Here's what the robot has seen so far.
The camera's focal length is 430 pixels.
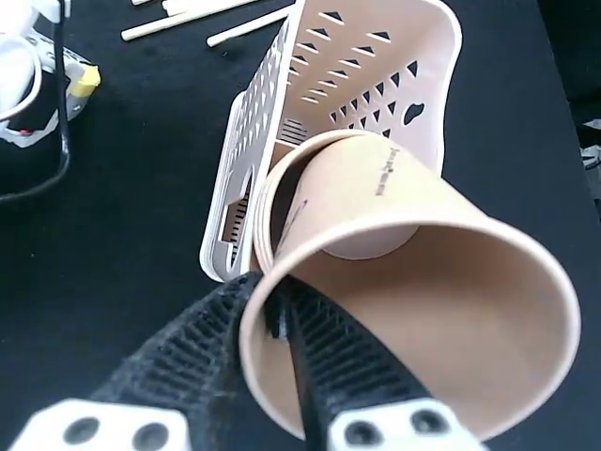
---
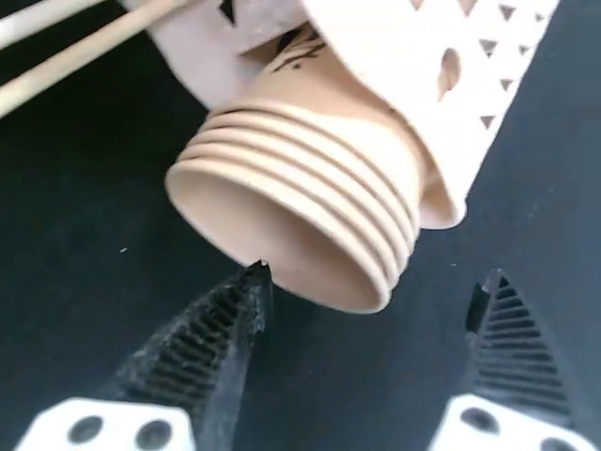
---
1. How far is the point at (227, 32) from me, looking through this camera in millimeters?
Close to 158 mm.
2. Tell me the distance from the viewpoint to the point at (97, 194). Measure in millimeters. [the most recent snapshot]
That's 138 mm.
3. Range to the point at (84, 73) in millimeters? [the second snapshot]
Depth: 134 mm.
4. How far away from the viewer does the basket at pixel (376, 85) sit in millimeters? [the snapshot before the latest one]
Depth: 237 mm.
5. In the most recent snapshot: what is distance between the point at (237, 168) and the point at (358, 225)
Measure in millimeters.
Estimated: 32 mm.
